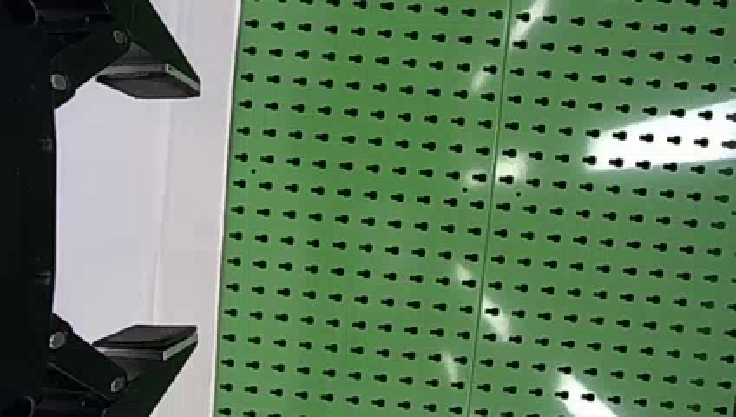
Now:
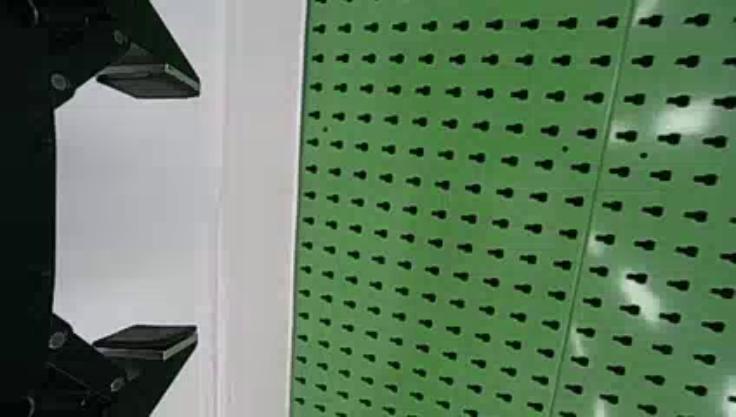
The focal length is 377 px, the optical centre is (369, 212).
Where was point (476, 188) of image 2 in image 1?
[372, 222]
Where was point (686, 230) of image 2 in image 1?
[521, 250]
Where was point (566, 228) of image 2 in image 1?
[443, 251]
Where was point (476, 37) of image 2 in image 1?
[372, 96]
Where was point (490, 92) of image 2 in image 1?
[383, 142]
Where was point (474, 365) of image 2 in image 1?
[376, 380]
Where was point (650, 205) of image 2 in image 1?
[499, 233]
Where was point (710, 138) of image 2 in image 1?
[530, 185]
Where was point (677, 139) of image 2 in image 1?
[512, 185]
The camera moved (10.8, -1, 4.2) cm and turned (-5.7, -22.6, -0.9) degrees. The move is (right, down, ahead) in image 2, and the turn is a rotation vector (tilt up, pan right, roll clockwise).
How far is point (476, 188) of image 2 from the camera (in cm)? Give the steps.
Same point in image 1: (372, 222)
Lens distortion: small
Corrected for the turn = (372, 222) rotated by (5.7, 22.6, 0.9) degrees = (530, 184)
Parallax in x = 530 - 476 = 54 px
Pixels from centre = 530 - 369 = 161 px
Depth = (focal length · move right - pixels from centre · move ahead) / parallax = (377 · 10.8 - 161 · 4.2) / 54 = (4071.6 - 676.2) / 54 = 3395.4 / 54 = 62.9 cm
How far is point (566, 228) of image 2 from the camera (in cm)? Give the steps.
Same point in image 1: (443, 251)
Lens distortion: small
Corrected for the turn = (443, 251) rotated by (5.7, 22.6, 0.9) degrees = (619, 219)
Parallax in x = 619 - 566 = 53 px
Pixels from centre = 619 - 369 = 250 px
Depth = (focal length · move right - pixels from centre · move ahead) / parallax = (377 · 10.8 - 250 · 4.2) / 53 = (4071.6 - 1050) / 53 = 3021.6 / 53 = 57.0 cm
